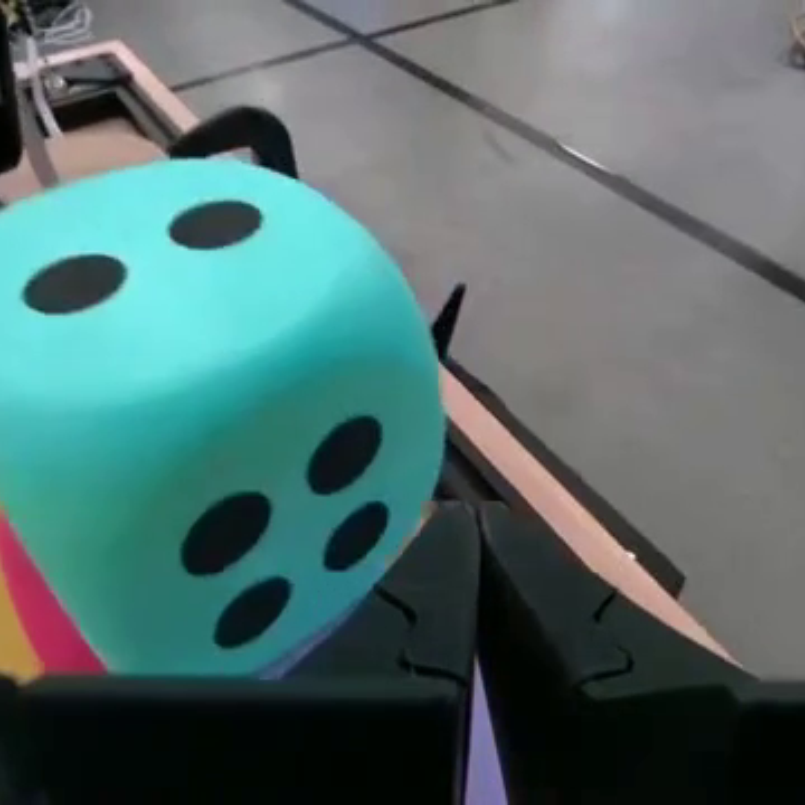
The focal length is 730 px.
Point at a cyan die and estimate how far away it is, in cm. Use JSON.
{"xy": [166, 338], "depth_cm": 11.2}
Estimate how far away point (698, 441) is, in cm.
141.2
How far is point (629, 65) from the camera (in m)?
2.71
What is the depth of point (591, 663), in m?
0.06
